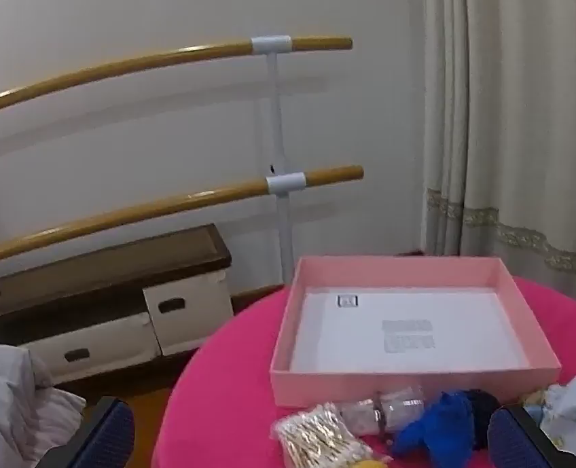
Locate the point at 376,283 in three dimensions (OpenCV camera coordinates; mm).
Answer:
(140, 78, 671)

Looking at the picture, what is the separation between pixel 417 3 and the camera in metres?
1.785

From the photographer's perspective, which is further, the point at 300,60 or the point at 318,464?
the point at 300,60

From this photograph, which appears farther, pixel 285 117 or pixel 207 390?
pixel 285 117

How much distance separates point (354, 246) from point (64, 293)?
1403 millimetres

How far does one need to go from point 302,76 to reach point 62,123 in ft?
3.298

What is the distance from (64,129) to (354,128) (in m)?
1.258

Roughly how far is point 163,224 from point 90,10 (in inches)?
37.24

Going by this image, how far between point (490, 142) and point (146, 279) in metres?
1.406

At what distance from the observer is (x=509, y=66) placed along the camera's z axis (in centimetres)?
134.1

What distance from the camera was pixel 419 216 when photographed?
2257 mm

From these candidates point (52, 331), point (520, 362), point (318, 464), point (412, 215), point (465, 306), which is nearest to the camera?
point (318, 464)

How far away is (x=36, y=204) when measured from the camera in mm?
1558

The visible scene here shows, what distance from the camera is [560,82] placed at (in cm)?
113.1

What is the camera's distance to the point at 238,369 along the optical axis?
1.706ft

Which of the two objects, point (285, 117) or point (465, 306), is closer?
point (465, 306)

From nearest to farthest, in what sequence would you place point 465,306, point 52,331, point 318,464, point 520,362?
point 318,464 → point 520,362 → point 465,306 → point 52,331

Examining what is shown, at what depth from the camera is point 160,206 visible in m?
1.410

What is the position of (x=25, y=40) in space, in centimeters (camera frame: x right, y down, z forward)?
(-99.4, -76.4, 129.7)

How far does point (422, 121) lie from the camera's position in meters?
2.042

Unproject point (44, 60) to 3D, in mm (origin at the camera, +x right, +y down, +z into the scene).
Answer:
(-923, -683, 1358)

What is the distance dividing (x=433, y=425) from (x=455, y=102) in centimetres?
151.7

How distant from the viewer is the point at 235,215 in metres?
1.875
